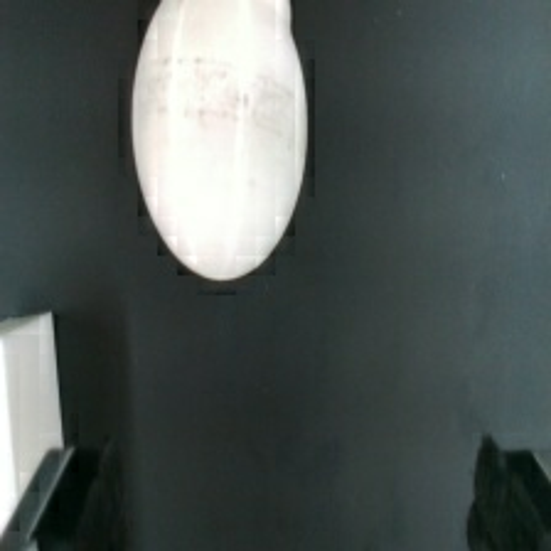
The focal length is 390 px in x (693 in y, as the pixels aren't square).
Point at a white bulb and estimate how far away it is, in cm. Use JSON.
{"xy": [220, 102], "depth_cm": 11.1}
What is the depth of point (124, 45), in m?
0.17
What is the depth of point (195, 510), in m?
0.18
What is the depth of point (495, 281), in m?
0.17
